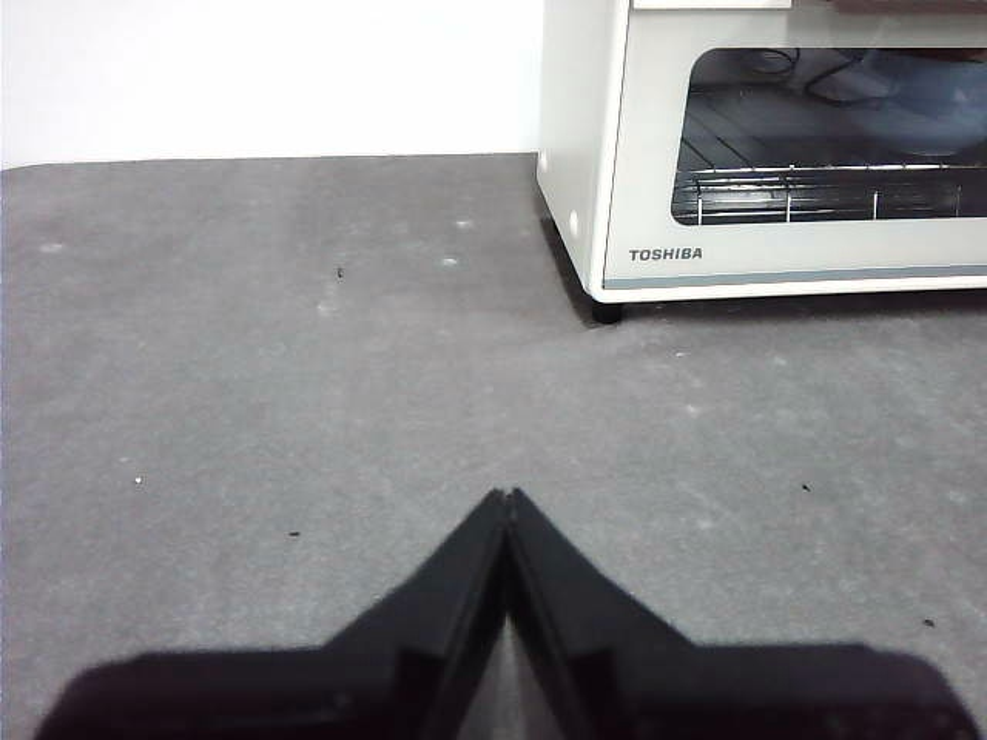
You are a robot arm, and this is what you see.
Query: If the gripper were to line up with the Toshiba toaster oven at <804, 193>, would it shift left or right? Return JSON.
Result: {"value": "right"}
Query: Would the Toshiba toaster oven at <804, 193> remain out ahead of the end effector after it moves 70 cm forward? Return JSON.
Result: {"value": false}
